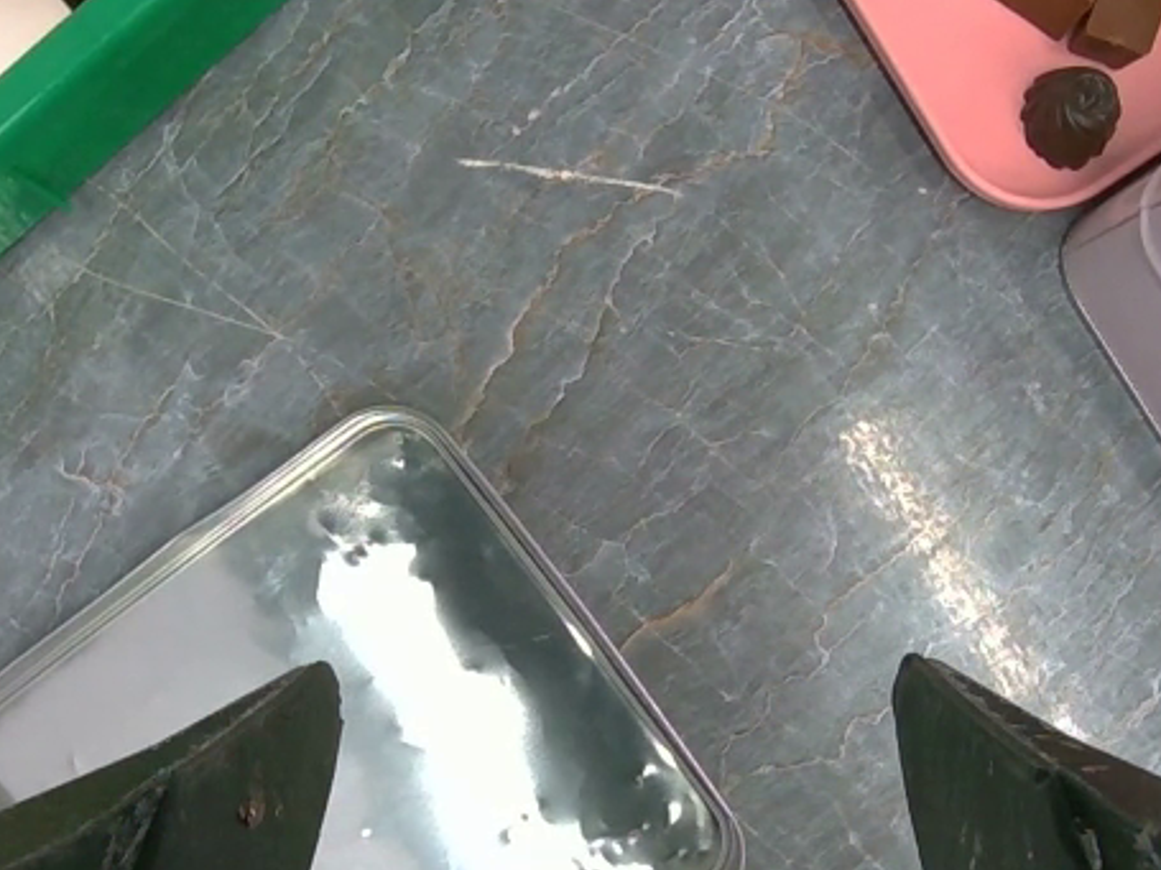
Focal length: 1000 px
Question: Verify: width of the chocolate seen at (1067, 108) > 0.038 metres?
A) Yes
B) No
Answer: B

